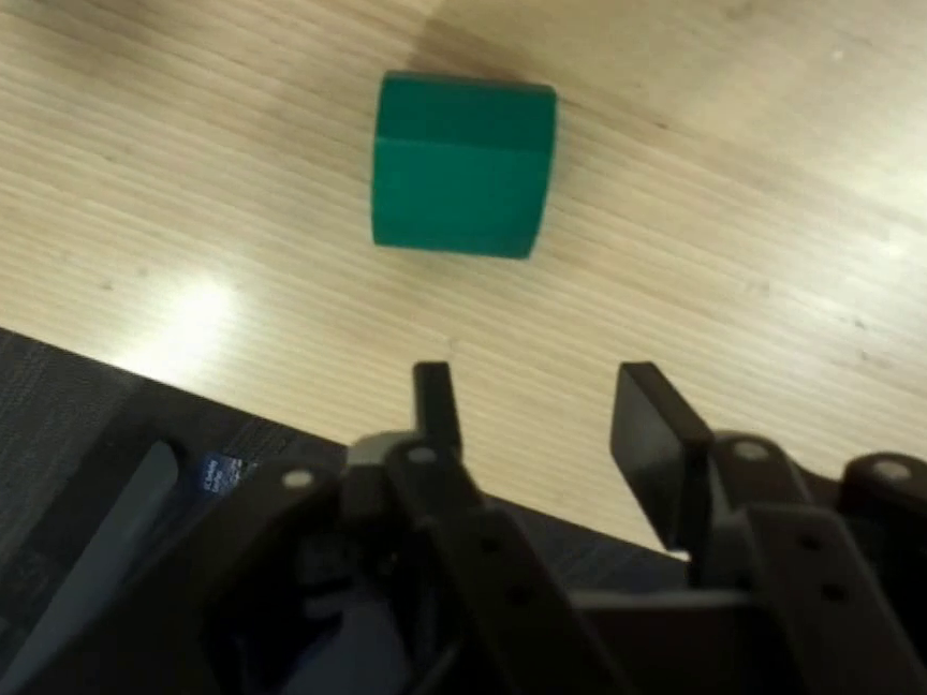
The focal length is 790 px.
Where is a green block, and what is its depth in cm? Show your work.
Location: (464, 165)
Edge pixels: (372, 156), (550, 175)
Span in pixels = √((550 − 372)² + (175 − 156)²) = 179 px
True span ≈ 3.7 cm
Depth = focal length × true span / span in pixels = 790 × 3.7 / 179 = 16.3 cm
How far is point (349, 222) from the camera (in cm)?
21.2
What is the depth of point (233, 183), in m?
0.21
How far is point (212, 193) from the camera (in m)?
0.21
